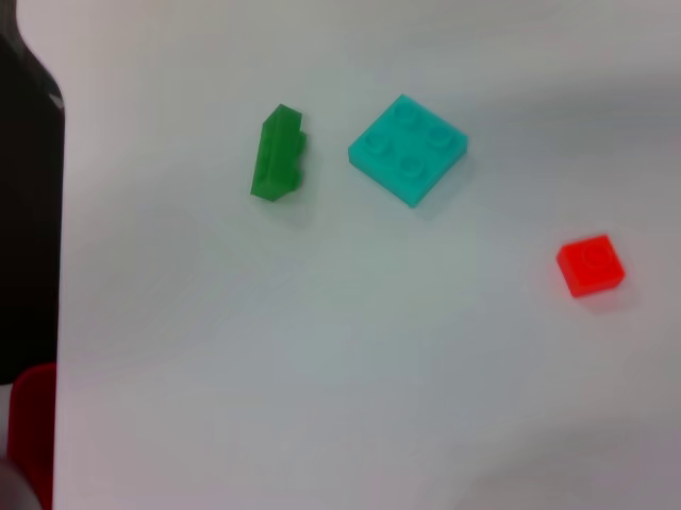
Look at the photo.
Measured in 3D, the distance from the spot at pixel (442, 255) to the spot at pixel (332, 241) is 3.9 centimeters.
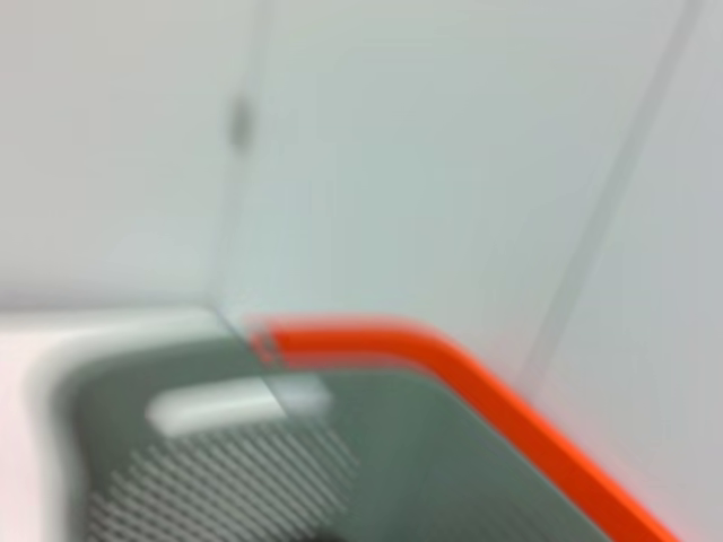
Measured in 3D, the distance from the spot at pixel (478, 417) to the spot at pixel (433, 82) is 24.5 centimeters.
